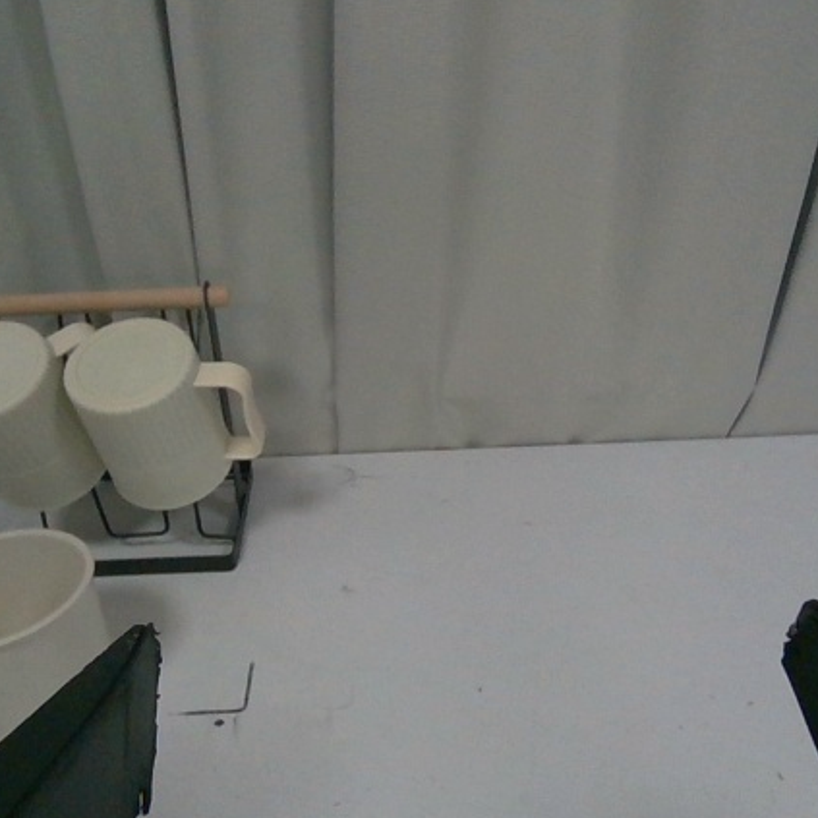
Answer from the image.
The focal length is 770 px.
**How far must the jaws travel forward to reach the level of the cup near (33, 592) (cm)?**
25.6

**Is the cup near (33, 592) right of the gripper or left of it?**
left

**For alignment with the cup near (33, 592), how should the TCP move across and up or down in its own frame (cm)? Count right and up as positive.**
[-20.2, -21.0]

